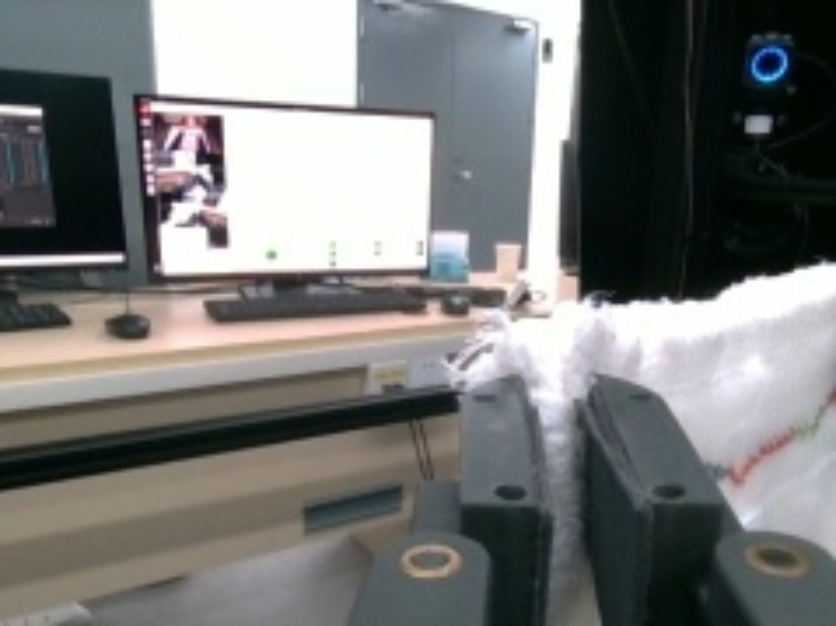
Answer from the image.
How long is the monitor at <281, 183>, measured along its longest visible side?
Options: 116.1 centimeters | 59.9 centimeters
59.9 centimeters
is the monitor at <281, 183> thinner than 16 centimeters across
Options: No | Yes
No
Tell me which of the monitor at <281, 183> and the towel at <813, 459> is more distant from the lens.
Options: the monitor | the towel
the monitor
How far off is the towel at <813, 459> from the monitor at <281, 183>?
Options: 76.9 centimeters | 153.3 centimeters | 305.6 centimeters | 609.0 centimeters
153.3 centimeters
